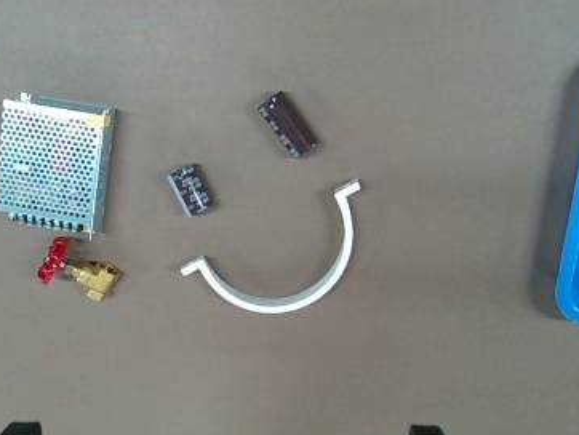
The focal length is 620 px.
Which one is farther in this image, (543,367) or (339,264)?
(543,367)

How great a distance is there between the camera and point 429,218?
633 mm

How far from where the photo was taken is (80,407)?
679 millimetres

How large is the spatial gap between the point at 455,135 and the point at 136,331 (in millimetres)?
388

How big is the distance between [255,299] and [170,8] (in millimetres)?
302

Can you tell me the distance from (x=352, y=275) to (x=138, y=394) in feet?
0.886

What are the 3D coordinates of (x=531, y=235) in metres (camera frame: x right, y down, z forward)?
(0.244, 0.019, 0.635)

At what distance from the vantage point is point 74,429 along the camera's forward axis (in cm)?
68.5

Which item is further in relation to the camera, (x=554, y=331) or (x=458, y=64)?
(x=554, y=331)

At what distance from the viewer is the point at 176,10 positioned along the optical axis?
59.6 centimetres

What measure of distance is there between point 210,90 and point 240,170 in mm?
85

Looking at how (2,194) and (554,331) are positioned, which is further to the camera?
(554,331)

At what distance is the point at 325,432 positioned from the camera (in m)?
0.682

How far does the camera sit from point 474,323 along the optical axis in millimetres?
655

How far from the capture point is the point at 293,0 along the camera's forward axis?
0.594 m

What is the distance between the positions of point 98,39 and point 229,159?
0.174 m

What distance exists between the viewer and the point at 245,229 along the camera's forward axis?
2.094 ft

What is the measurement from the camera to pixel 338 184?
62.8 cm

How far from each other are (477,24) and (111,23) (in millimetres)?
352

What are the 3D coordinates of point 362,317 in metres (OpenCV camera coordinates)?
(0.076, 0.105, 0.655)

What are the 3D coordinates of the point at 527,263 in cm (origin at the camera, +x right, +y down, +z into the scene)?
(24.2, 4.7, 64.1)
